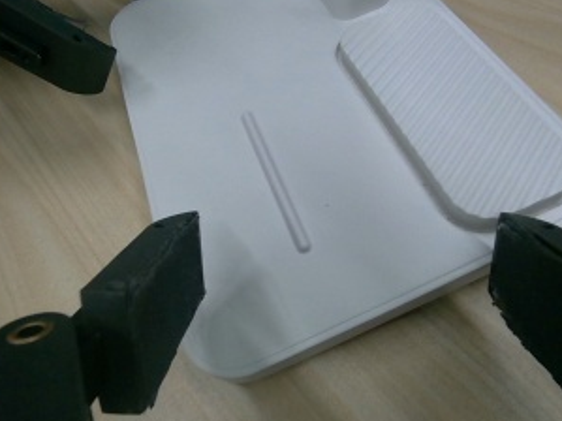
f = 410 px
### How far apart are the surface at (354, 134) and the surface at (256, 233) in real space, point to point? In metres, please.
0.045 m

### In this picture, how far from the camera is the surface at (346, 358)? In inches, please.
4.3 in

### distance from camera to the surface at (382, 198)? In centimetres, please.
11.8 cm

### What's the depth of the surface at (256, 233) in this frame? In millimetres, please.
122 mm

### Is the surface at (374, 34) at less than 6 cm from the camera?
no

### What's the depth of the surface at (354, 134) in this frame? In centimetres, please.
13.0 cm

